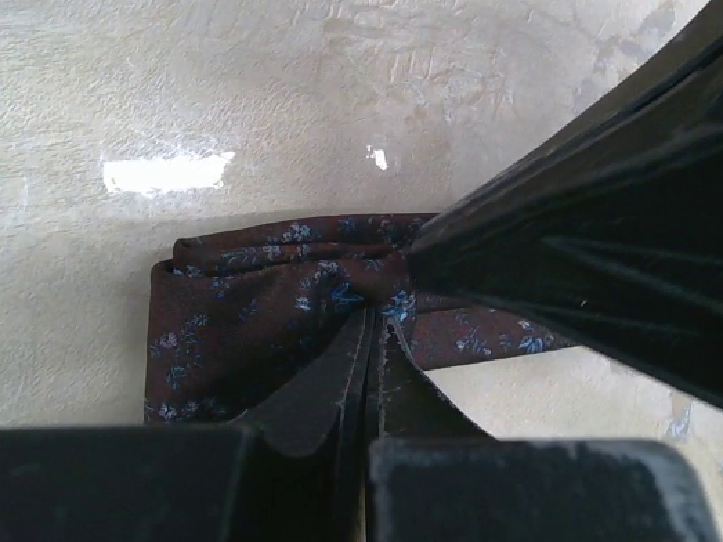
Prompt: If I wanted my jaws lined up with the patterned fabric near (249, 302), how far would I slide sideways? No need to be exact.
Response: left by 3cm

